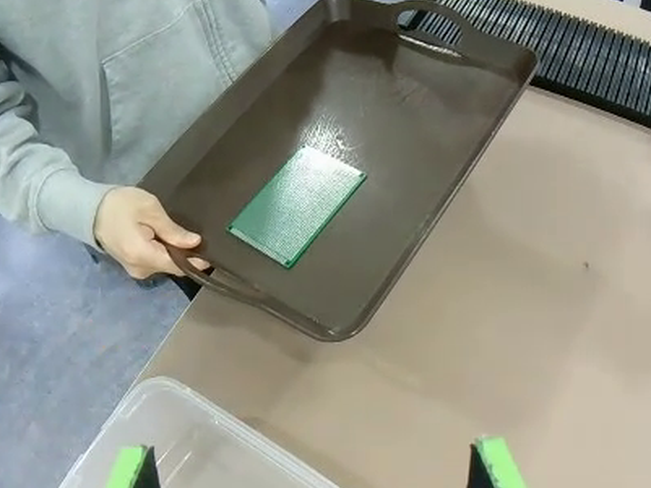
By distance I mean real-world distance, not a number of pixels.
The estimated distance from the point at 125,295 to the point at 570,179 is 53.9 inches.
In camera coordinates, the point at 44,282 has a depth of 70.2 inches.
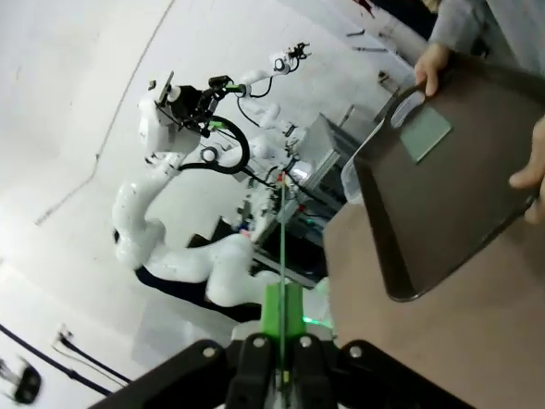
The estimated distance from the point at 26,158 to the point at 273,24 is 116.2 inches.
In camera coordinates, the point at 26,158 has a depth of 115.6 inches.
